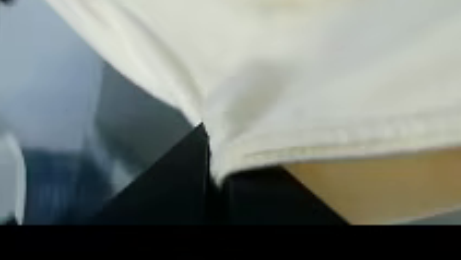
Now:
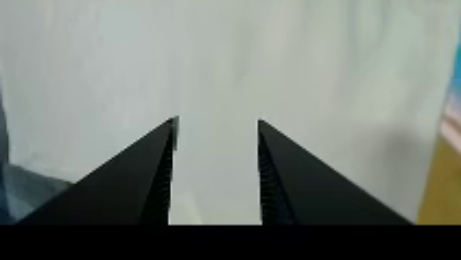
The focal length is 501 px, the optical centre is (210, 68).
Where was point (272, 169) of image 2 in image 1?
on the gripper
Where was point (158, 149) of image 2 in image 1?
on the gripper
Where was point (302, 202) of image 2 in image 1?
on the gripper
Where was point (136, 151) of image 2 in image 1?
on the gripper
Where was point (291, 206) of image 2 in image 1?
on the gripper
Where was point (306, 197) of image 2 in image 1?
on the gripper
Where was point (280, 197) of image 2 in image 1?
on the gripper
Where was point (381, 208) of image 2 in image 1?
on the gripper
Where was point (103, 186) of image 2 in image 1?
on the gripper
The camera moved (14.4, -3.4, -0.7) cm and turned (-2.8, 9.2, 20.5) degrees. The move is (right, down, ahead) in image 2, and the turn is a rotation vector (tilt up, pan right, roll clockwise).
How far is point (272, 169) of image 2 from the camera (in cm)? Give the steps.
In image 1: it moves with the camera, so can't triangulate
Estimated depth ≈ 16.8 cm
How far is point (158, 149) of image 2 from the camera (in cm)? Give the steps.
In image 1: it moves with the camera, so can't triangulate
Estimated depth ≈ 16.5 cm
